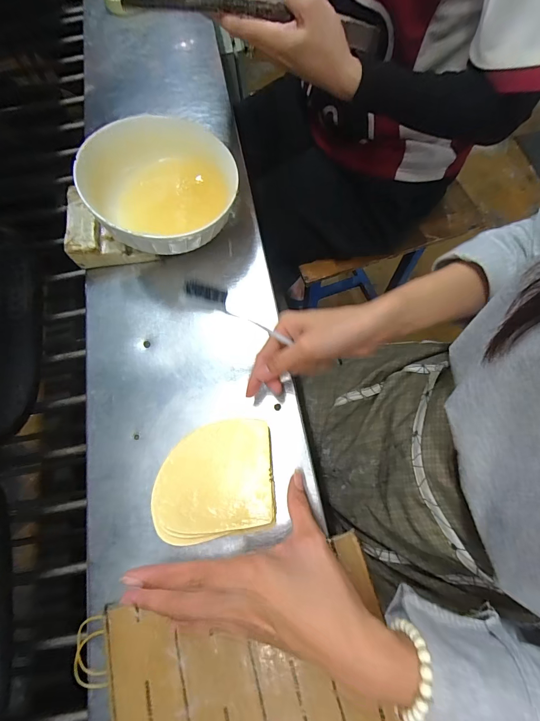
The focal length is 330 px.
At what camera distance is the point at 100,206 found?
0.394 meters

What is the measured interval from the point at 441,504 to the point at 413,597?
0.344 ft

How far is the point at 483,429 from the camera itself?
0.793 ft

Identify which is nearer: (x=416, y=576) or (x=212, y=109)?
(x=416, y=576)

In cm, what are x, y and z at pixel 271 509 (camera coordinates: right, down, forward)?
(0.1, 14.1, 31.2)

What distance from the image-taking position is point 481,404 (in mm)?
236

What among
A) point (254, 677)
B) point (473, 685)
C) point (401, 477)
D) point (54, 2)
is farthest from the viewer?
point (54, 2)

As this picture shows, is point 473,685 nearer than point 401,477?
Yes

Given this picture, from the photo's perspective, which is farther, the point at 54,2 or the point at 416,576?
the point at 54,2

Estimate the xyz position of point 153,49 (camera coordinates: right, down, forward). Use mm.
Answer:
(-200, -533, 568)

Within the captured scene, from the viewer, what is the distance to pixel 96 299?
0.428 metres

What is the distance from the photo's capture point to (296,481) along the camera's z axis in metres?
0.299

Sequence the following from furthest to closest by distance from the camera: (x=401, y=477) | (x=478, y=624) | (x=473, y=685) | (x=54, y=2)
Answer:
1. (x=54, y=2)
2. (x=401, y=477)
3. (x=478, y=624)
4. (x=473, y=685)

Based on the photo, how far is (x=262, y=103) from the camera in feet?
2.230

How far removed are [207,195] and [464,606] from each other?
1.893 feet

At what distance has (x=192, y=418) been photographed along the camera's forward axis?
1.206 ft

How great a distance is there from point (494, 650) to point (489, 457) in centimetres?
12.7

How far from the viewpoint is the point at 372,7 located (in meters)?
0.382

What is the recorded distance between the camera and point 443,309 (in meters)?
0.313

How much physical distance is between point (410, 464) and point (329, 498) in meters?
0.165

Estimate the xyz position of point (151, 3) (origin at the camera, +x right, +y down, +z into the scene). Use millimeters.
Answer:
(-112, -338, 314)

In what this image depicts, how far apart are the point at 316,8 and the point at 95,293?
381 millimetres

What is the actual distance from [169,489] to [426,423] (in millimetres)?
280
